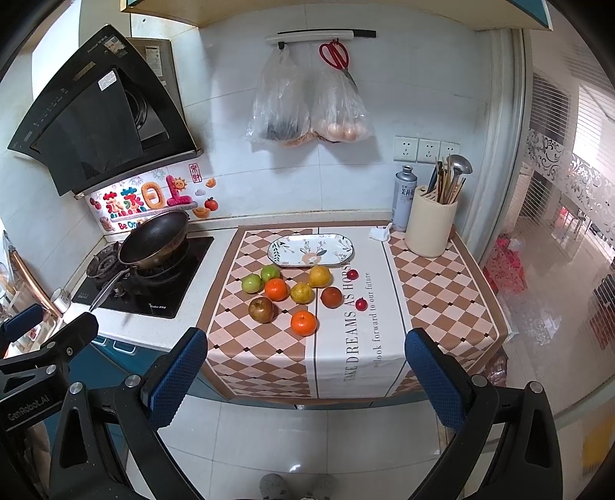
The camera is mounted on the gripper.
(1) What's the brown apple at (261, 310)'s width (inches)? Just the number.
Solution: 2.8
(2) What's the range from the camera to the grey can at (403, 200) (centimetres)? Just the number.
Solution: 75.2
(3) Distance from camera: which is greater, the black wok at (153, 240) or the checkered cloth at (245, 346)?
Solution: black wok
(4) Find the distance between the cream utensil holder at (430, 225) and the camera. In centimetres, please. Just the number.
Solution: 64.5
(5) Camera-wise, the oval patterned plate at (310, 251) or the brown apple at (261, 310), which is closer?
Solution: brown apple
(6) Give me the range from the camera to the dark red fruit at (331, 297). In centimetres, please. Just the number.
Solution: 59.4
